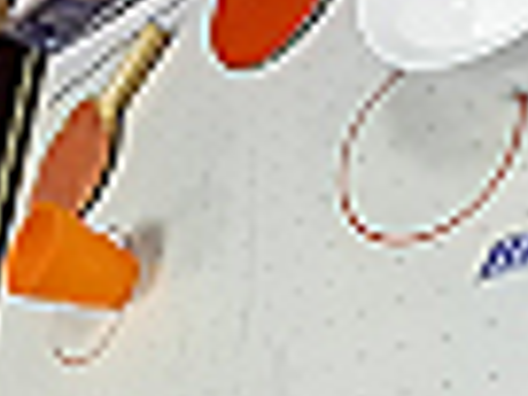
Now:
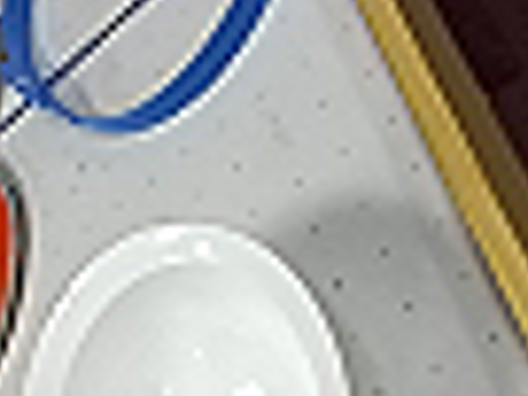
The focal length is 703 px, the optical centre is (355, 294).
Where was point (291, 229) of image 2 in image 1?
out of view
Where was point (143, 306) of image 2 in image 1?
out of view
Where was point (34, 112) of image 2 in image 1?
out of view
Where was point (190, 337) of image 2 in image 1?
out of view
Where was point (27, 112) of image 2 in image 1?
out of view
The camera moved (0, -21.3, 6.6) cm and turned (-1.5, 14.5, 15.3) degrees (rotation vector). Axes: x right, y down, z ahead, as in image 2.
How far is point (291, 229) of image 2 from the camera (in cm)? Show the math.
In image 1: out of view, so can't triangulate
Depth by eye ≈ 29.0 cm
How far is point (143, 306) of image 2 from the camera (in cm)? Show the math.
In image 1: out of view, so can't triangulate
Depth by eye ≈ 26.8 cm
